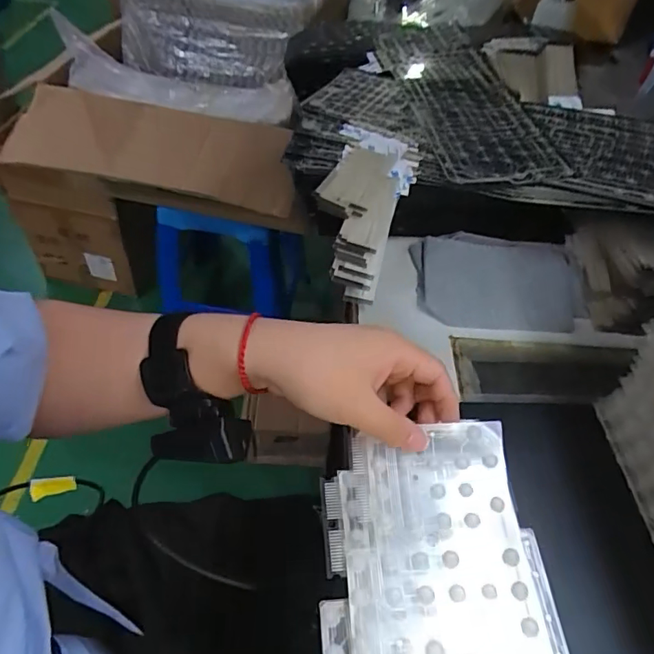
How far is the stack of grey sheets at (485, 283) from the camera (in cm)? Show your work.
Endpoints: (417, 279), (579, 287)
Actual span ≈ 15.2 cm
Span in pixels = √((579 - 417)² + (287 - 279)²) = 162 px
Focal length ≈ 500 px
Distance from the camera = focal length · actual span / span in pixels = 500 · 15.2 / 162 = 46.9 cm
